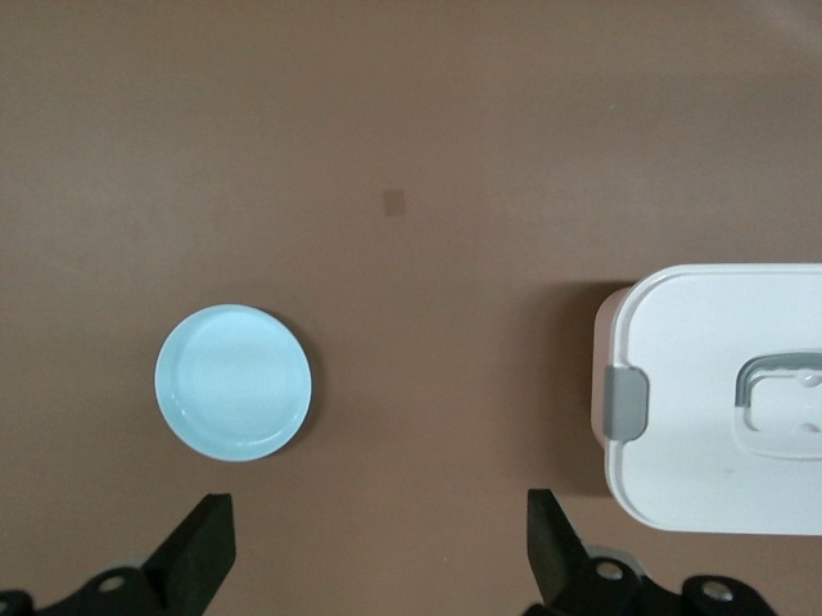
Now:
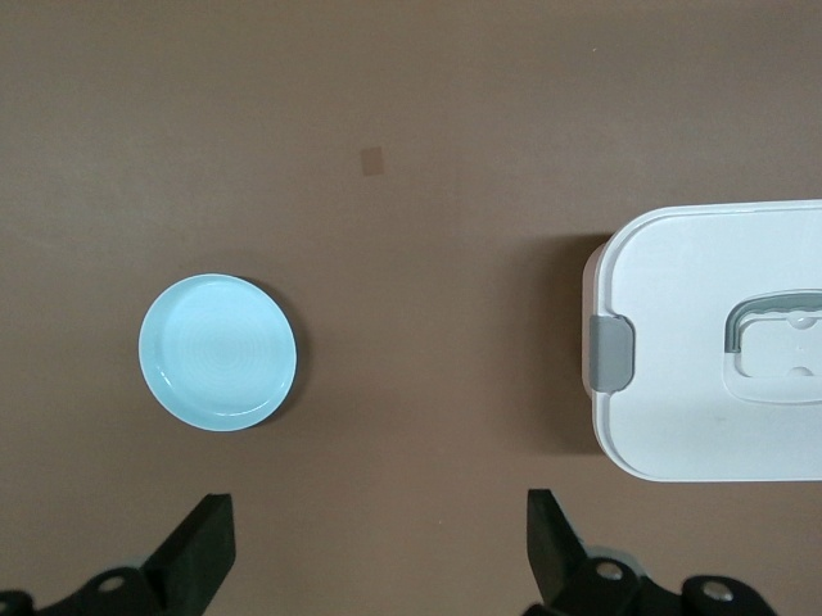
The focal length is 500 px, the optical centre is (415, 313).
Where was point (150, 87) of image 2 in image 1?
[183, 122]
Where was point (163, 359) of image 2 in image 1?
[179, 386]
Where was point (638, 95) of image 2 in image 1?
[653, 151]
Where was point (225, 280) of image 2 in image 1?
[245, 311]
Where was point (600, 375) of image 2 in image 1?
[614, 424]
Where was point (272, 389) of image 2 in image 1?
[285, 420]
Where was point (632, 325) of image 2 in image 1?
[647, 377]
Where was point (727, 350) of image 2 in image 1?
[737, 405]
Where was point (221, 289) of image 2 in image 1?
[240, 320]
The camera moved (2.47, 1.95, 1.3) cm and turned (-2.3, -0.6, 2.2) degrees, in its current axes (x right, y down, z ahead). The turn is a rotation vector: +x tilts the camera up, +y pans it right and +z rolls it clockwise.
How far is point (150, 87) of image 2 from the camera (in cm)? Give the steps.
Match in image 1: (183, 122)
Lens distortion: small
Without the rotation = (183, 122) rotated by (2.3, 0.6, -2.2) degrees = (178, 109)
Parallax in x = 178 − 150 = 28 px
Pixels from centre = 178 − 415 = -237 px
Depth = (focal length × move right − pixels from centre × move ahead) / parallax = (500 × 2.47 − (-237) × 1.3) / 28 = (1235 − (-308.1)) / 28 = 1543.1 / 28 = 55.1 cm
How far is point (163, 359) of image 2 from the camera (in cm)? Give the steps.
Match in image 1: (179, 386)
Lens distortion: small
Without the rotation = (179, 386) rotated by (2.3, 0.6, -2.2) degrees = (189, 374)
Parallax in x = 189 − 163 = 26 px
Pixels from centre = 189 − 415 = -226 px
Depth = (focal length × move right − pixels from centre × move ahead) / parallax = (500 × 2.47 − (-226) × 1.3) / 26 = (1235 − (-293.8)) / 26 = 1528.8 / 26 = 58.8 cm
